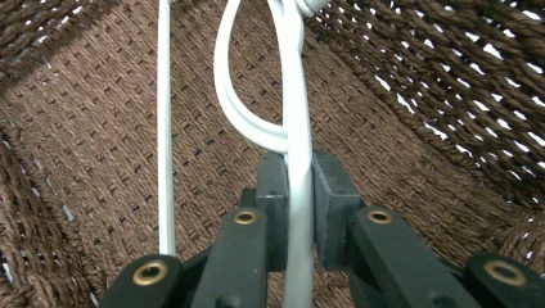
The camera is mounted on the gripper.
Behind the point at 386,185, at a greater camera distance, sits the point at 194,18, by 3.9 centimetres.
Measured in 3D, the distance from the point at 386,185 to the point at 63,100 is 24.4 centimetres.
The point at 54,112 sits 20.8 centimetres from the camera.
